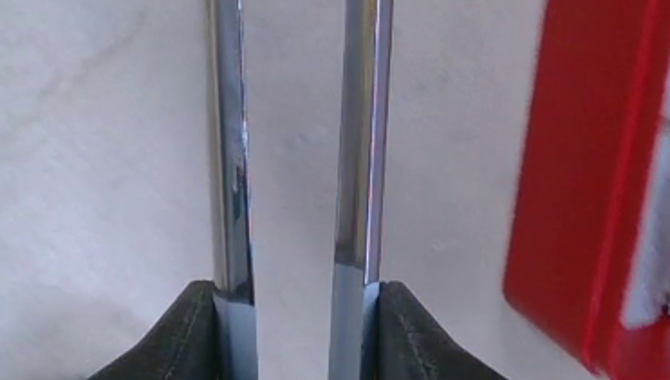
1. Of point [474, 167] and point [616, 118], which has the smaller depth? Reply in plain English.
Point [616, 118] is the nearer one.
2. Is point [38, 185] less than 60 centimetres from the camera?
Yes.
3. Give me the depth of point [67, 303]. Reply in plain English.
It's about 25.5 centimetres away.
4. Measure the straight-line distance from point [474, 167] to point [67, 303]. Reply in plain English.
Roughly 14.8 centimetres in a straight line.
